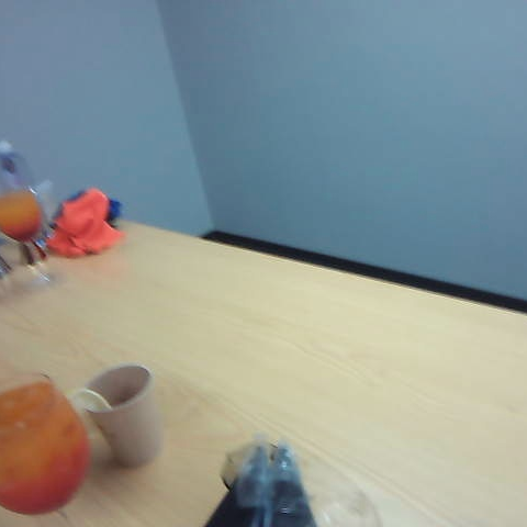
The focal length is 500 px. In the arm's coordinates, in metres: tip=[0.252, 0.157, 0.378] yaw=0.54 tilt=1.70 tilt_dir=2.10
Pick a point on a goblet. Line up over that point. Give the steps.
Goblet: at (23, 446)
Going straight down, the gripper lands: below the image
Error right in the image ≈ -0.224 m
Error up in the image ≈ 0.196 m
Image right, in the arm's axes = (cos(yaw), sin(yaw)) = (cos(0.54), sin(0.54)) = (0.858, 0.514)
Image up, in the arm's axes = (-sin(yaw), cos(yaw)) = (-0.514, 0.858)
Move = error right * image right + error up * image up = -0.224 * (0.858, 0.514) + 0.196 * (-0.514, 0.858) = (-0.293, 0.053) m
New position = tip + move = (0.252, 0.157) + (-0.293, 0.053) = (-0.041, 0.210) m
Length of the move = sqrt((-0.293)^2 + 0.053^2) = 0.298 m
Lined up already (within 0.02 m)? 0.298 >= 0.02, so no
